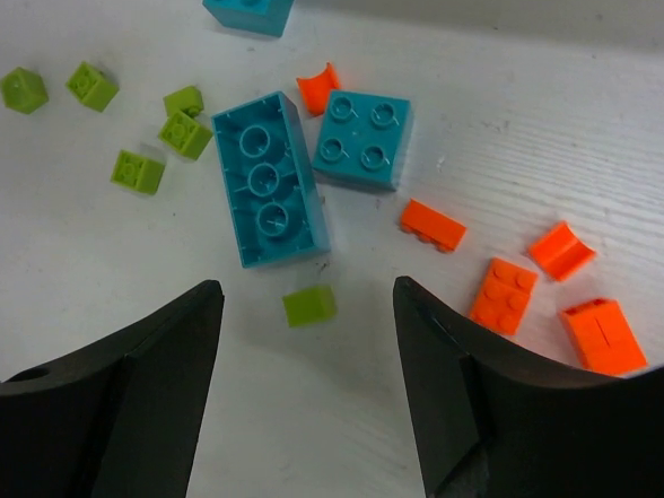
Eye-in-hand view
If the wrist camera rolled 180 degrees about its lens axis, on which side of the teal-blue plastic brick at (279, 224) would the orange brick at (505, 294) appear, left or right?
left

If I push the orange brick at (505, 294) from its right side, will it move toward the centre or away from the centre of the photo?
toward the centre

